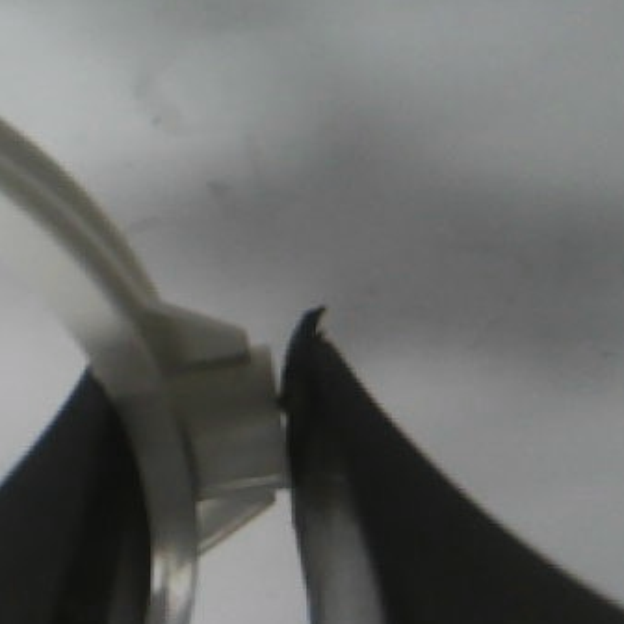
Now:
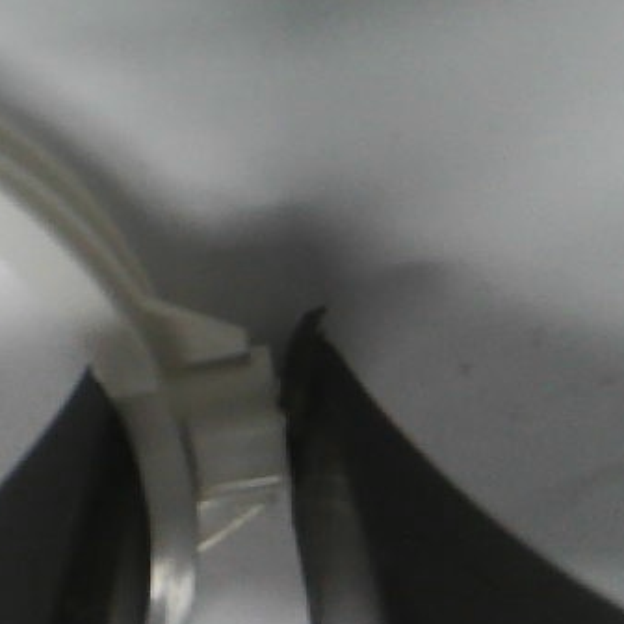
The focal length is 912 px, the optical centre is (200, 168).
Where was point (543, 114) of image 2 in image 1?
[66, 3]
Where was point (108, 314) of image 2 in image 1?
moved
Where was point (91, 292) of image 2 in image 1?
moved
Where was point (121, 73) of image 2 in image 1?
out of view
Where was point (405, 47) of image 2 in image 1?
out of view
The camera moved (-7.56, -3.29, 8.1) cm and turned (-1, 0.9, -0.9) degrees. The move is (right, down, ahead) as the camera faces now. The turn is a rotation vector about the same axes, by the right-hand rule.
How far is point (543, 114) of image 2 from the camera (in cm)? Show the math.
In image 1: (66, 3)
Lens distortion: small
With the camera's turn undone = (66, 3) rotated by (1, -0.9, 0.9) degrees = (54, -16)
Disparity in x = 54 - 543 = -489 px
Pixels from centre = 54 - 200 = -146 px
Depth = (focal length × move right - pixels from centre × move ahead) / disparity = (912 × (-7.56) - (-146) × 8.1) / (-489) = (-6894.72 - (-1182.6)) / (-489) = -5712.12 / (-489) = 11.7 cm
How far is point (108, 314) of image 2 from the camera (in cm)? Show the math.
In image 1: it moved, so can't triangulate
Depth by eye ≈ 10.2 cm
